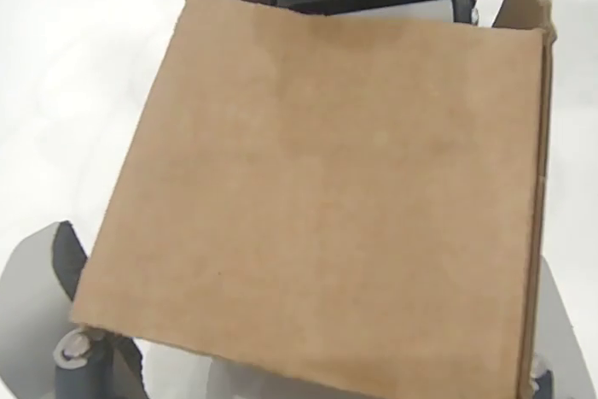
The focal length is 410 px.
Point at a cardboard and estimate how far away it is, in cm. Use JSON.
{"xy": [328, 200], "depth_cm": 8.0}
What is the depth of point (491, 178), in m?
0.077
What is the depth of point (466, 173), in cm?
7.8
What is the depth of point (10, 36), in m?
0.314
